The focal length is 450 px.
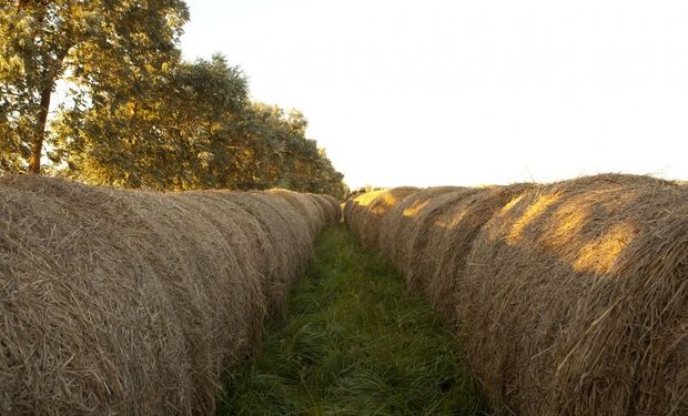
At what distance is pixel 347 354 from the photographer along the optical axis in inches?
208

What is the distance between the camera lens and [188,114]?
78.5 feet

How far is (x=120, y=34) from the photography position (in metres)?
17.4

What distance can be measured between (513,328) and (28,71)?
51.8 ft

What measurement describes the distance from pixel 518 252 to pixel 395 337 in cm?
239

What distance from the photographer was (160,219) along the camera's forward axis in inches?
157

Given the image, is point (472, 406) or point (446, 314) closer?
point (472, 406)

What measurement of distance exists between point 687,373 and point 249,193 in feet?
26.7

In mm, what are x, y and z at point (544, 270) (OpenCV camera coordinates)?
(1479, 459, 3328)

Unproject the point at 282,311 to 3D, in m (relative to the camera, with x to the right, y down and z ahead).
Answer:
(-0.95, 1.60, 6.98)

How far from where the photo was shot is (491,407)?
3971mm

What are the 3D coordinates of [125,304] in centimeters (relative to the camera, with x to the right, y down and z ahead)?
(-129, 57, 266)

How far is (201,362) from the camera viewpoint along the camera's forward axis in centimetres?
351

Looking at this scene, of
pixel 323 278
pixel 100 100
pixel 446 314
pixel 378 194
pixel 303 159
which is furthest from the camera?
pixel 303 159

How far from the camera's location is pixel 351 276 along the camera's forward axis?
376 inches

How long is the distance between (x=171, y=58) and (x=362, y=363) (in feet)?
66.3

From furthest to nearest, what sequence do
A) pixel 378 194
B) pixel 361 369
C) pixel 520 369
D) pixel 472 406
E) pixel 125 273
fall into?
pixel 378 194
pixel 361 369
pixel 472 406
pixel 520 369
pixel 125 273

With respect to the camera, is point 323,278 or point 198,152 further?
point 198,152

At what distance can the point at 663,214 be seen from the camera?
2.52 meters

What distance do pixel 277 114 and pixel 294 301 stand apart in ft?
206

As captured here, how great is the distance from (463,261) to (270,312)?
9.26ft

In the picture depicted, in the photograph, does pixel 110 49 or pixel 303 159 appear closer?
pixel 110 49

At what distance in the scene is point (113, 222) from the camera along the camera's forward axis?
128 inches
